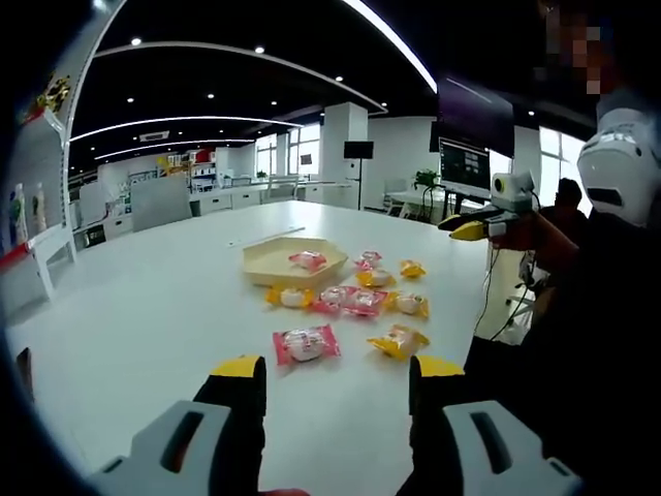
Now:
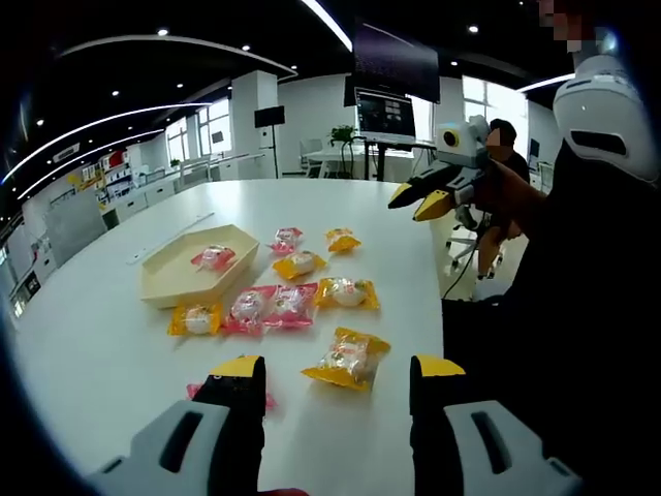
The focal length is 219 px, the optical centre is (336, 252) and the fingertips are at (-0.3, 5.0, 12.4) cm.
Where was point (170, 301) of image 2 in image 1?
[269, 279]
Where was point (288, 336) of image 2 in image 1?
[358, 321]
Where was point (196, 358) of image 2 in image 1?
[284, 321]
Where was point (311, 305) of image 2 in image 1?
[381, 304]
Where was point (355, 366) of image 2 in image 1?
[402, 344]
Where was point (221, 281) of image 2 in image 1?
[316, 275]
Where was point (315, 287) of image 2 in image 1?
[385, 295]
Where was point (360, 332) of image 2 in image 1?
[410, 328]
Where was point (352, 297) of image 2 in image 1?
[411, 306]
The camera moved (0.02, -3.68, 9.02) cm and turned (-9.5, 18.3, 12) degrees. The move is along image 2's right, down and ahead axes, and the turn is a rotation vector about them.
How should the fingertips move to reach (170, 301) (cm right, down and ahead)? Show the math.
Same point in image 1: (269, 279)
Lens distortion: too large to triangulate
Depth ≈ 20.4 cm
Right of the camera ≈ -20.2 cm
Down from the camera ≈ 5.9 cm
Offset = (right, down, depth) - fingertips = (-20.2, 5.9, 20.4) - (-0.3, 5.0, 12.4) = (-19.9, 0.9, 8.0) cm
If I closed now, would that point be between the fingertips? no
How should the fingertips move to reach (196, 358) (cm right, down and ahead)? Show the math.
Same point in image 1: (284, 321)
Lens distortion: too large to triangulate
Depth ≈ 16.6 cm
Right of the camera ≈ -14.0 cm
Down from the camera ≈ 10.6 cm
Offset = (right, down, depth) - fingertips = (-14.0, 10.6, 16.6) - (-0.3, 5.0, 12.4) = (-13.7, 5.6, 4.2) cm
If I closed now, would that point be between the fingertips? no
